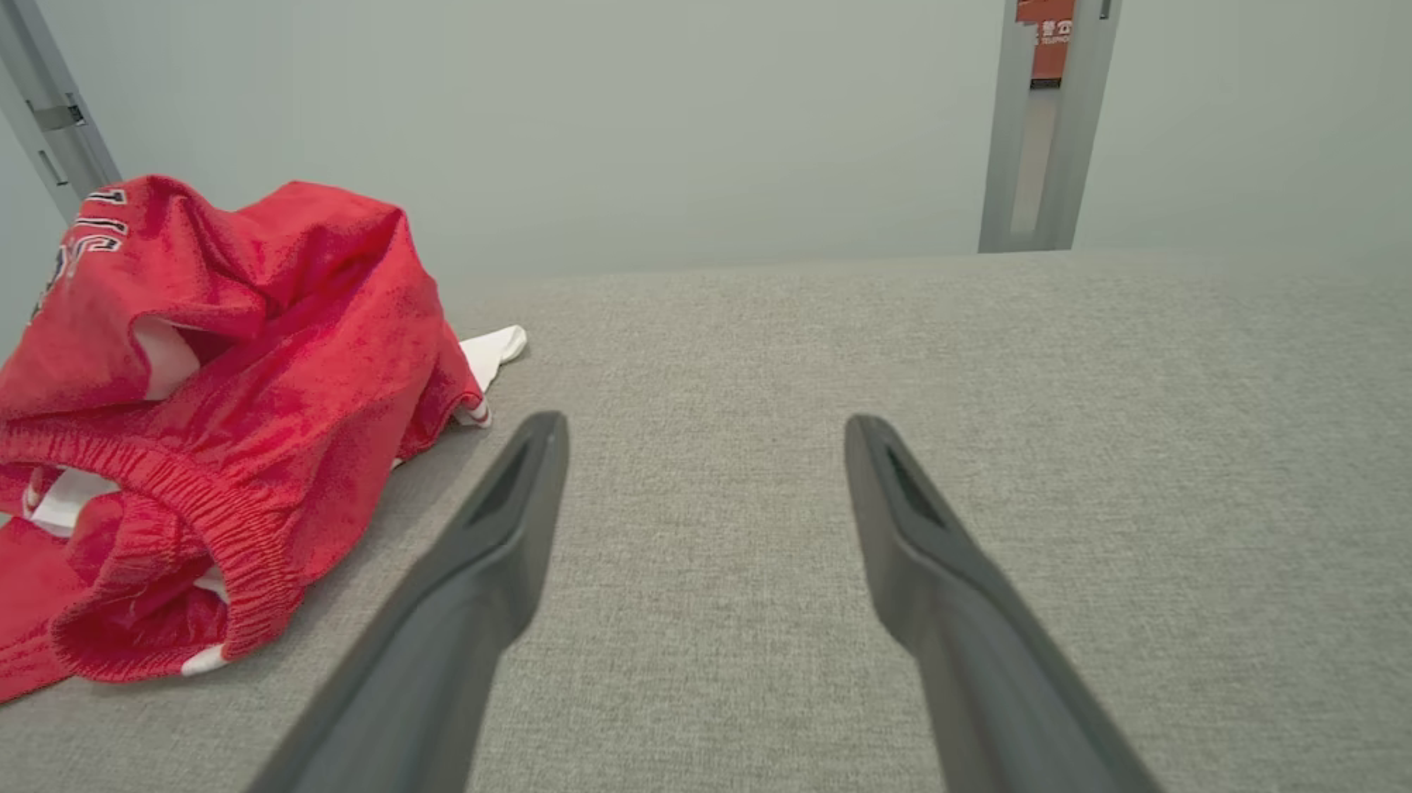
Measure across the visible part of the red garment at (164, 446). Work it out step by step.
Real size: about 13.4 cm
Edge pixels: (31, 319), (310, 586)
Size in the image = sqrt((310 - 31)^2 + (586 - 319)^2) = 386 px
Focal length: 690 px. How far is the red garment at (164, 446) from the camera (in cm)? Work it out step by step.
Distance from the camera = focal length * real size / size in the image = 690 * 13.4 / 386 = 24.0 cm
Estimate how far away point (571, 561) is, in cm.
24.9
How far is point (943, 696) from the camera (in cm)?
7.2
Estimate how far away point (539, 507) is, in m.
0.09
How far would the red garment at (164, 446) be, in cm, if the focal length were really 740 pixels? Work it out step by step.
Distance from the camera = focal length * real size / size in the image = 740 * 13.4 / 386 = 25.7 cm
